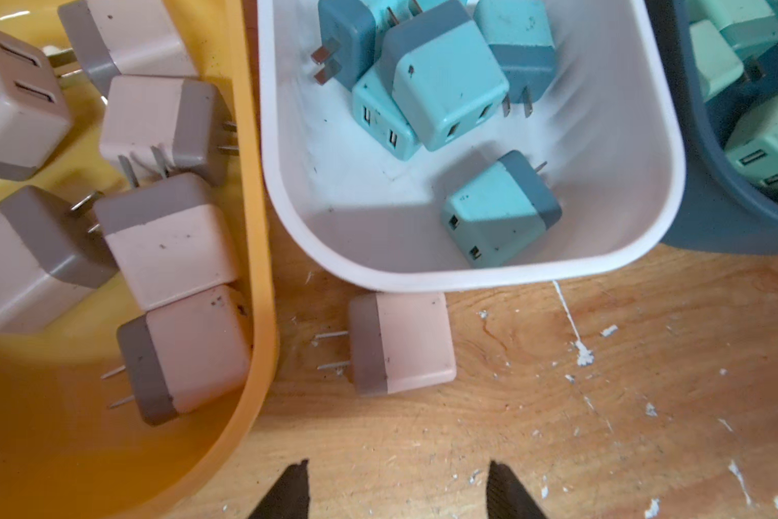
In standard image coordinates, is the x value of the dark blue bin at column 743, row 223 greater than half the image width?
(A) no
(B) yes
B

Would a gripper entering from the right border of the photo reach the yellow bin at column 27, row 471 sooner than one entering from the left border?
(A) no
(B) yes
A

